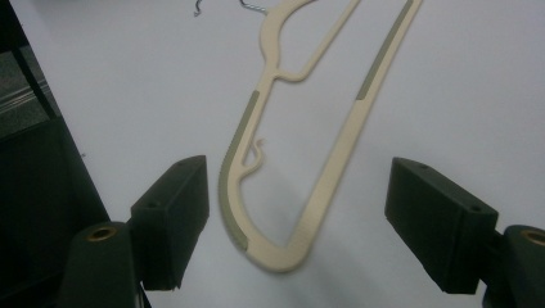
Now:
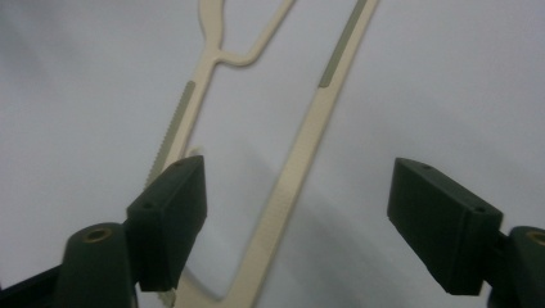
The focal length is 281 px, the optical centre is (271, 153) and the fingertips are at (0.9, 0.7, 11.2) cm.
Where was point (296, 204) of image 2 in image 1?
[339, 185]
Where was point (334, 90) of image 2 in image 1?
[369, 102]
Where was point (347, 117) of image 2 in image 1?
[379, 123]
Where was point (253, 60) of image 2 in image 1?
[305, 77]
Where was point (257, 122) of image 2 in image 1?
[308, 123]
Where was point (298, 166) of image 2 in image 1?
[341, 156]
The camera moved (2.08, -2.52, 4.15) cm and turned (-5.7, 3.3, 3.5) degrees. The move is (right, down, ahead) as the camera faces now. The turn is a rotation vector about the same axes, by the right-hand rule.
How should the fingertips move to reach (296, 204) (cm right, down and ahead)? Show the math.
Match in image 1: (339, 185)
Lens distortion: small
With the camera's turn undone = (339, 185) rotated by (5.7, -3.3, -3.5) degrees = (323, 153)
Shift in y = 153 - 204 = -51 px
Pixels from centre = 153 - 153 = 0 px
Depth = (focal length * move down - pixels from centre * move ahead) / shift = (281 * (-2.52) - 0 * 4.15) / (-51) = (-708.12 - 0) / (-51) = -708.12 / (-51) = 13.9 cm
Right of the camera = (x - centre x) * depth / focal length = (296 - 271) * 13.9 / 281 = 1.2 cm
Down from the camera = (y - centre y) * depth / focal length = (204 - 153) * 13.9 / 281 = 2.5 cm
Offset = (right, down, depth) - fingertips = (1.2, 2.5, 13.9) - (0.9, 0.7, 11.2) = (0.3, 1.8, 2.7) cm
Between the fingers? no
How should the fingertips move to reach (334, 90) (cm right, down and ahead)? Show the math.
Match in image 1: (369, 102)
Lens distortion: small
With the camera's turn undone = (369, 102) rotated by (5.7, -3.3, -3.5) degrees = (349, 68)
Shift in y = 68 - 90 = -22 px
Pixels from centre = 68 - 153 = -85 px
Depth = (focal length * move down - pixels from centre * move ahead) / shift = (281 * (-2.52) - (-85) * 4.15) / (-22) = (-708.12 - (-352.75)) / (-22) = -355.37 / (-22) = 16.2 cm
Right of the camera = (x - centre x) * depth / focal length = (334 - 271) * 16.2 / 281 = 3.6 cm
Down from the camera = (y - centre y) * depth / focal length = (90 - 153) * 16.2 / 281 = -3.6 cm
Offset = (right, down, depth) - fingertips = (3.6, -3.6, 16.2) - (0.9, 0.7, 11.2) = (2.7, -4.3, 5.0) cm
Between the fingers? no
